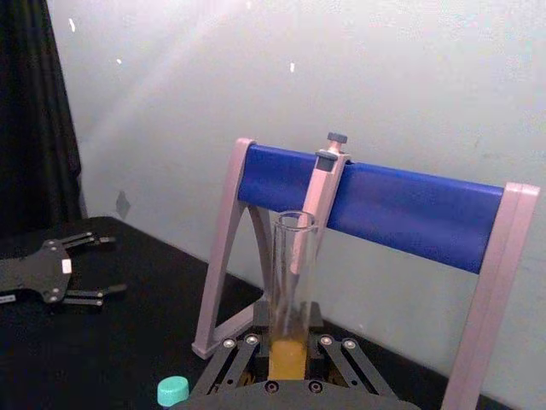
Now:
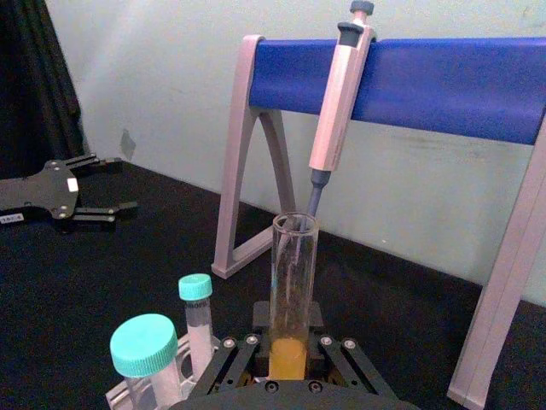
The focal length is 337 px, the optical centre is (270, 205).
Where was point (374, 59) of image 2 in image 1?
[347, 177]
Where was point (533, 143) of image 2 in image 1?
[478, 272]
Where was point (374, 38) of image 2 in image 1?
[347, 160]
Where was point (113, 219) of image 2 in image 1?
[101, 302]
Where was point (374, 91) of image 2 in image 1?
[347, 206]
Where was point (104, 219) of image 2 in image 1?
[93, 302]
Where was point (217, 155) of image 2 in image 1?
[207, 226]
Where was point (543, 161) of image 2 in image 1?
[486, 290]
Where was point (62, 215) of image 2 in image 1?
[53, 299]
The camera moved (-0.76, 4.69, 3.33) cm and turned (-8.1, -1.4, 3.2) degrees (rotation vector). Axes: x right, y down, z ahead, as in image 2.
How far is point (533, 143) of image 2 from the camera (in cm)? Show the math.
Match in image 1: (478, 272)
Lens distortion: small
With the camera's turn undone = (478, 272) rotated by (8.1, 1.4, -3.2) degrees = (488, 212)
Shift in y = 212 − 143 = 69 px
Pixels from centre = 212 − 205 = 7 px
Depth = (focal length × move down − pixels from centre × move ahead) ÷ shift = (337 × 4.69 − 7 × 3.33) ÷ 69 = (1580.53 − 23.31) ÷ 69 = 1557.22 ÷ 69 = 22.6 cm
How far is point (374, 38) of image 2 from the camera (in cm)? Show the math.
Match in image 1: (347, 160)
Lens distortion: small
With the camera's turn undone = (347, 160) rotated by (8.1, 1.4, -3.2) degrees = (354, 105)
Shift in y = 105 − 38 = 67 px
Pixels from centre = 105 − 205 = -100 px
Depth = (focal length × move down − pixels from centre × move ahead) ÷ shift = (337 × 4.69 − (-100) × 3.33) ÷ 67 = (1580.53 − (-333)) ÷ 67 = 1913.53 ÷ 67 = 28.6 cm
